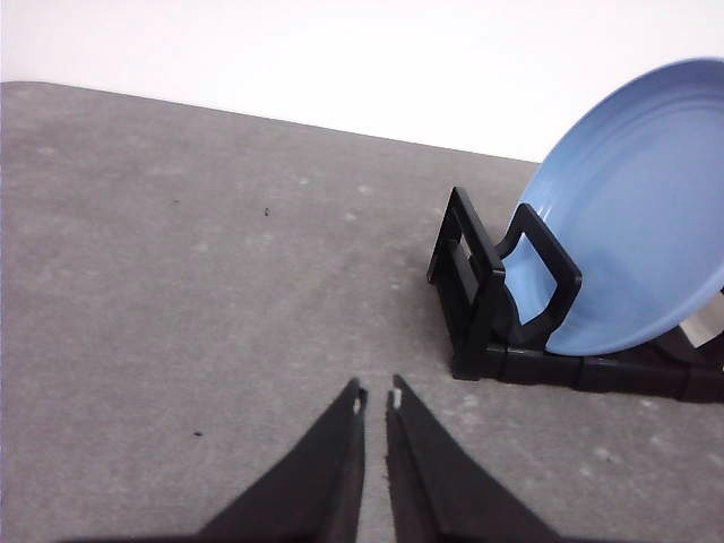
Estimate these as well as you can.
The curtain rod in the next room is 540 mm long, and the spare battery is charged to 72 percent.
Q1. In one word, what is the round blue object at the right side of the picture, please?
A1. Plate

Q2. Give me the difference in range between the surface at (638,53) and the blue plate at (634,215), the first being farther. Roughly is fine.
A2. about 34 cm

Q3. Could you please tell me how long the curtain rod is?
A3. The curtain rod is 540 mm long.

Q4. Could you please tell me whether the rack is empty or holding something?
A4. The rack is holding a plate.

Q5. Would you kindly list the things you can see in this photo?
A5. I can see a blue plate, a black rack, a grey tabletop and the dark tips of a gripper.

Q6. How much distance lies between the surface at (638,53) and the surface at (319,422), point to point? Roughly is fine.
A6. about 75 cm

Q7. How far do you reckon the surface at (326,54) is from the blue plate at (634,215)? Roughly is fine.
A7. about 46 cm

